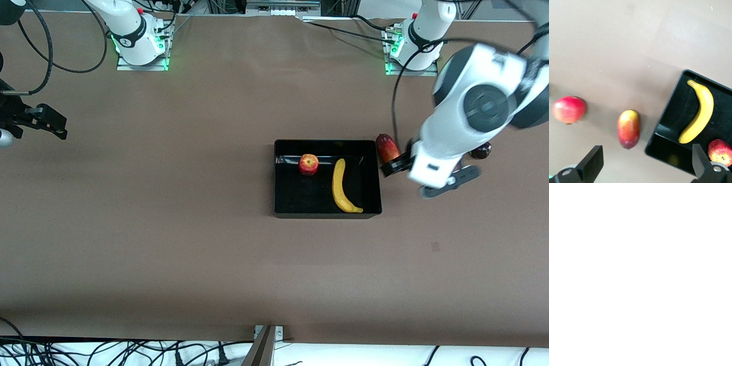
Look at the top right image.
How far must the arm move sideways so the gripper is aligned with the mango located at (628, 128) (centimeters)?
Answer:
7.3 cm left.
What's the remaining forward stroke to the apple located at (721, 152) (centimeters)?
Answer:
Approx. 25.5 cm.
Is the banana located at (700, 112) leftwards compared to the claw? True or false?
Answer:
False.
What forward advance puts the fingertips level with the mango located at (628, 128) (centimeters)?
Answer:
Approx. 26.1 cm.
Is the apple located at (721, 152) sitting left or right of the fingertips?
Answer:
Right.
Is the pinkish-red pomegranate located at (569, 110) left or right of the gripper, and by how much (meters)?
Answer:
0.248 m left.
